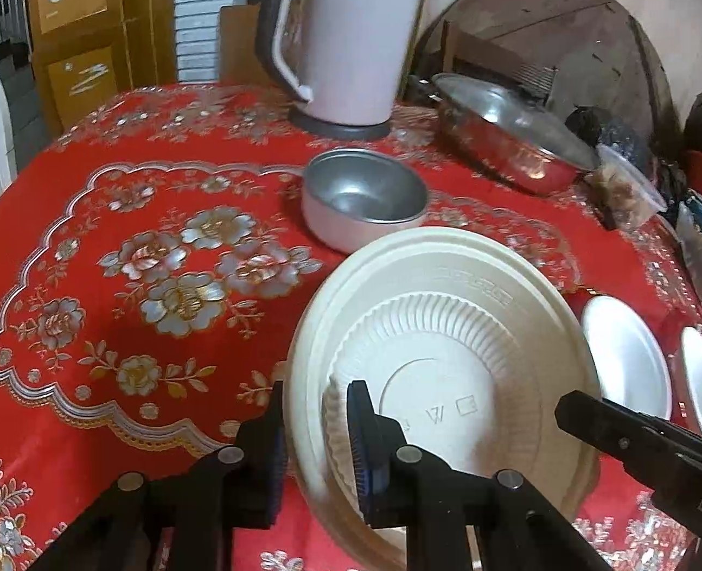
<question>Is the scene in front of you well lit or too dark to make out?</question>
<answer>Well lit</answer>
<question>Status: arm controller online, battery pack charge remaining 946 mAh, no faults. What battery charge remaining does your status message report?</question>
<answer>The status message reports 946 mAh of charge remaining.</answer>
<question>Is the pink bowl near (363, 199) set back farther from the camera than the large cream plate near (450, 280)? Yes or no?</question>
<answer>Yes</answer>
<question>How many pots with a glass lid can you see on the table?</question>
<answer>One pot</answer>
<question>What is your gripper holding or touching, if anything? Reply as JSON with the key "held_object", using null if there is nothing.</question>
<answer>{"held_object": "cream-colored round disposable dish"}</answer>
